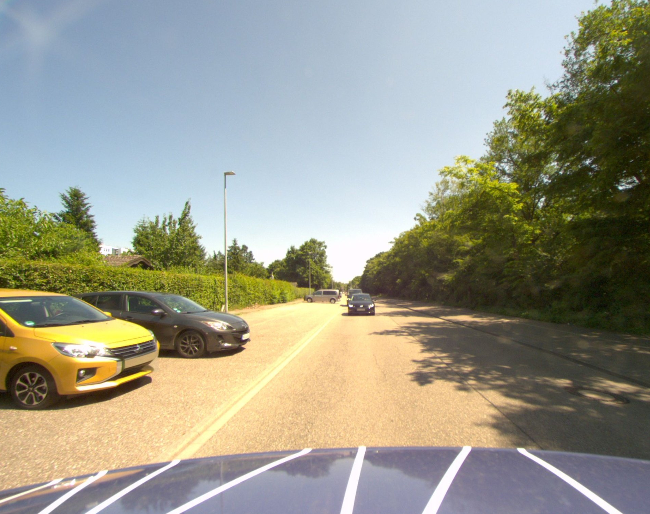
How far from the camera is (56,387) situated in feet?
13.5

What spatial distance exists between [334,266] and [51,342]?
7521cm

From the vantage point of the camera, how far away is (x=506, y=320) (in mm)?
17121

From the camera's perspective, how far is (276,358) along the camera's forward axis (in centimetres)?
783

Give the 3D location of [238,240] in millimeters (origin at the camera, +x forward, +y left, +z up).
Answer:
(68772, 17418, 2979)

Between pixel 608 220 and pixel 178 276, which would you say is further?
pixel 178 276

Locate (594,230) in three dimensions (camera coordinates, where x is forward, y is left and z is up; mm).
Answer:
(10905, -10392, 1069)

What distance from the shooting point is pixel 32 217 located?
35.8ft

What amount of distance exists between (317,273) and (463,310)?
171 ft

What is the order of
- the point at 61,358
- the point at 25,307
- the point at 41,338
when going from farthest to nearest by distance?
the point at 25,307
the point at 41,338
the point at 61,358

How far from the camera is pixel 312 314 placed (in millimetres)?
21195

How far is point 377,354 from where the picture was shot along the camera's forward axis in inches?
328

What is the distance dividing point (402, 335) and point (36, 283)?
11.6 metres

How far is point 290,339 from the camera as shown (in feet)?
35.1

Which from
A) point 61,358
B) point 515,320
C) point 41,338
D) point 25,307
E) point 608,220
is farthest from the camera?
point 515,320

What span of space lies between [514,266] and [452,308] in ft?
38.1

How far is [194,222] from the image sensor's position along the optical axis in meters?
20.7

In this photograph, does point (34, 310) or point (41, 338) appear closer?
point (41, 338)

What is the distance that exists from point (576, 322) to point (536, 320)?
6.88 feet

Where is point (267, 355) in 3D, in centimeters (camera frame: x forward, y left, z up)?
(812, 144, -260)

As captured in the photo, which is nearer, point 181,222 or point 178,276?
point 178,276

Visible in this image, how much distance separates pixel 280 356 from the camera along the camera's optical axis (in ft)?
26.1

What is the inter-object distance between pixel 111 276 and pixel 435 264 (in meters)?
30.6
